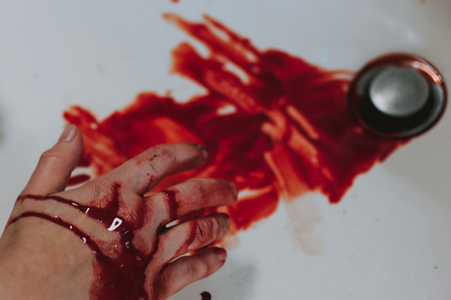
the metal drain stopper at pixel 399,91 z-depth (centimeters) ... 58.6
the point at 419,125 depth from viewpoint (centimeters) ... 58.2
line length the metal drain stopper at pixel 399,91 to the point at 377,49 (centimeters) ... 3.4
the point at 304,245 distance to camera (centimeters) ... 57.0
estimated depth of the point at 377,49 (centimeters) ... 60.3
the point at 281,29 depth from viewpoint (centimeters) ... 61.7
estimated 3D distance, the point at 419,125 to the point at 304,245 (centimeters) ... 10.4
